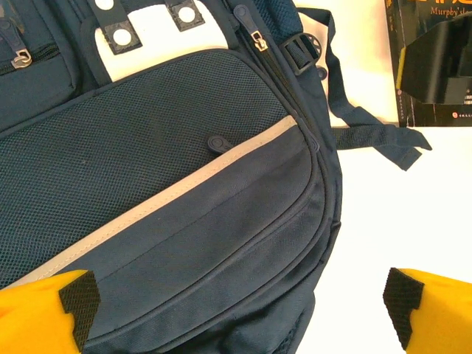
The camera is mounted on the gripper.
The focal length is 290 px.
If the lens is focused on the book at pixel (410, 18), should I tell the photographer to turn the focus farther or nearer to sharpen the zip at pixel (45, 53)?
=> nearer
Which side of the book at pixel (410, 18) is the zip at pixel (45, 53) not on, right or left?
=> right
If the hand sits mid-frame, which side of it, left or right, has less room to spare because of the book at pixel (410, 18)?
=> right
